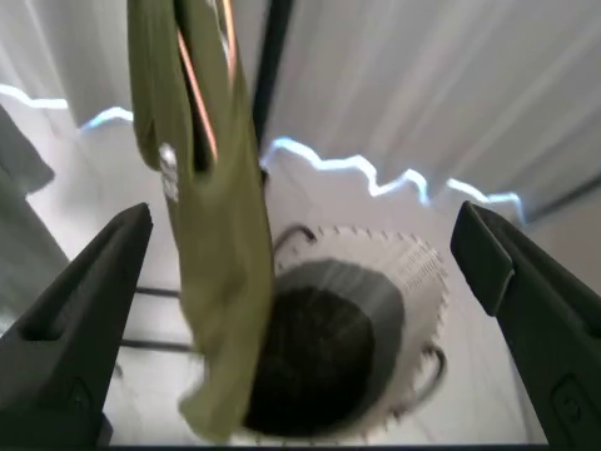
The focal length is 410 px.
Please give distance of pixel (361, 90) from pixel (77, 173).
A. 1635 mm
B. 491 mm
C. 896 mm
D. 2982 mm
C

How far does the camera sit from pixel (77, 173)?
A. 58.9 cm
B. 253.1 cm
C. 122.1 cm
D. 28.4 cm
C

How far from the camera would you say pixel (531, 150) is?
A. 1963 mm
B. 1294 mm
B

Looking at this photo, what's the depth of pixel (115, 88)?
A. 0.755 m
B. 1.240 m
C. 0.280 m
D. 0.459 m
B

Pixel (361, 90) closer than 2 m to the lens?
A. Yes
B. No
A

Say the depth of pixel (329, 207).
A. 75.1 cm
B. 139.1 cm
B

